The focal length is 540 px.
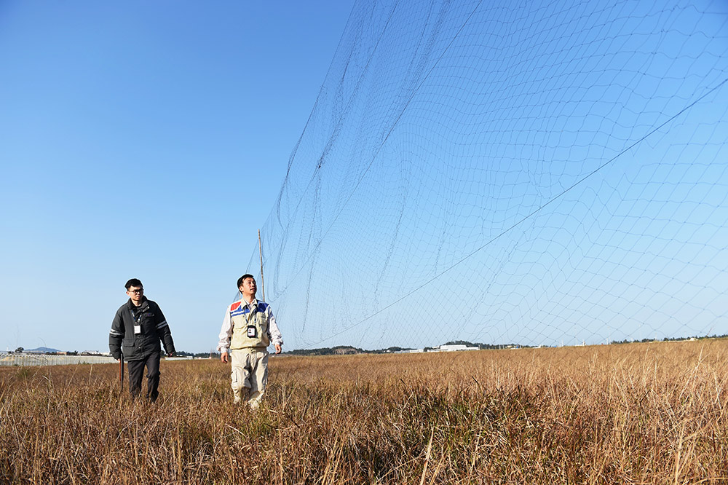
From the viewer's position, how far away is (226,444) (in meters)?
2.97

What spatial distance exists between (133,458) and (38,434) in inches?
46.6

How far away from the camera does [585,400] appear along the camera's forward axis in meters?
3.85

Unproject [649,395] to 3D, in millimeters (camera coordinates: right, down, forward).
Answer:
(1982, 1063, 3768)

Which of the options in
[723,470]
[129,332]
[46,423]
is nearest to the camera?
[723,470]

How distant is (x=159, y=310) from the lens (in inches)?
310

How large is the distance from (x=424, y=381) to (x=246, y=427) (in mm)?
2633

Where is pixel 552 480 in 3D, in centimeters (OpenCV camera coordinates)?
(94, 119, 271)

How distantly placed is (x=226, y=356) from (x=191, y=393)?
1.95ft

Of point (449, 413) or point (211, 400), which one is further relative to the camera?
point (211, 400)

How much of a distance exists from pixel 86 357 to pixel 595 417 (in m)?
87.5

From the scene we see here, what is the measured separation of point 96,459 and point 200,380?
23.2 ft

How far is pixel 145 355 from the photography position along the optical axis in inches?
295

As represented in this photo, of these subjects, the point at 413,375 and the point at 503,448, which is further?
the point at 413,375

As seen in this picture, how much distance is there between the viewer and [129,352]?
747 centimetres

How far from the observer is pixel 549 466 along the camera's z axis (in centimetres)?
289

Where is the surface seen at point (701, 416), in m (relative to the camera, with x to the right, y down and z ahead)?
(1.98, 1.02, 3.19)

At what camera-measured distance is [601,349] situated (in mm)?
17766

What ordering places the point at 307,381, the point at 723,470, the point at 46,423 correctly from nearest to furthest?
the point at 723,470 → the point at 46,423 → the point at 307,381

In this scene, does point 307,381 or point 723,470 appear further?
point 307,381

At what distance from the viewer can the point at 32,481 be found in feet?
9.41

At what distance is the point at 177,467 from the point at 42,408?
296cm

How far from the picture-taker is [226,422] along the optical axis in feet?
13.4
